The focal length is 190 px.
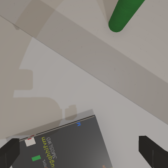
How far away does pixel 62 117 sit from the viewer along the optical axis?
0.408 m

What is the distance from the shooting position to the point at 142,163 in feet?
1.351

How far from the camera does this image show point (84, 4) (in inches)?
41.40

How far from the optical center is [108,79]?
1.055 meters

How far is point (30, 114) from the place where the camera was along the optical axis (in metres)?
0.407

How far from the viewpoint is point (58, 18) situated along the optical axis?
105.0 centimetres

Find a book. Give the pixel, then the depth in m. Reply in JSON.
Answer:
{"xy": [62, 161], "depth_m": 0.386}
